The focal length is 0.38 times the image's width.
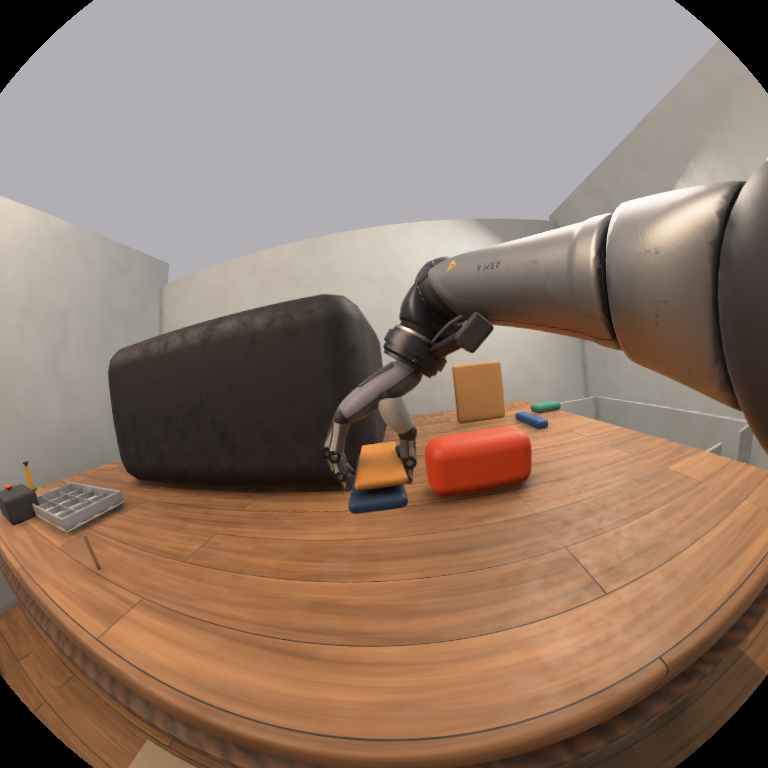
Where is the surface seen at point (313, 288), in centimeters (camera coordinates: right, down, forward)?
(-58.4, -79.1, 227.0)

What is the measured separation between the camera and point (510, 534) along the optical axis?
0.437 m

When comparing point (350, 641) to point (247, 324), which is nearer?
point (350, 641)

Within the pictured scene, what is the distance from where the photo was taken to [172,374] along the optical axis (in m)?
0.748

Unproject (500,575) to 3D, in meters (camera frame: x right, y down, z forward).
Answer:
(0.171, 0.280, 0.337)

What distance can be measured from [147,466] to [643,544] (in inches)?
53.75

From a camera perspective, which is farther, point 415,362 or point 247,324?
point 247,324

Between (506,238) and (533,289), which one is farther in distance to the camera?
(506,238)

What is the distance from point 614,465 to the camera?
22.71 inches

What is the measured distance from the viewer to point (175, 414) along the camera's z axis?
75.4cm

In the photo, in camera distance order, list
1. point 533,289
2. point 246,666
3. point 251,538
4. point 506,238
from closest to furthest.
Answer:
1. point 533,289
2. point 246,666
3. point 251,538
4. point 506,238

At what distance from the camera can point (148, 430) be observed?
766 millimetres

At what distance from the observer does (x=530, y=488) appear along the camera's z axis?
1.958ft

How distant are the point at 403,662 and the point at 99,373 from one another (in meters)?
2.727

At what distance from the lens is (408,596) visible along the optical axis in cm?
33.0

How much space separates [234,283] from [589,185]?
3132mm

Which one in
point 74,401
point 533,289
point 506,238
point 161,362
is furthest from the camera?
point 506,238

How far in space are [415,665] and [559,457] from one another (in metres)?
0.728

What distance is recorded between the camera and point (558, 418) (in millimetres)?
1192

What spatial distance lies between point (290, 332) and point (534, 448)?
0.838 metres

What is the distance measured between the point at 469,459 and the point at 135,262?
10.602ft

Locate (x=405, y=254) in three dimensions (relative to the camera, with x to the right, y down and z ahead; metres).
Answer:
(0.176, -1.061, 2.214)

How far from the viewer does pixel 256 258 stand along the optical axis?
89.94 inches
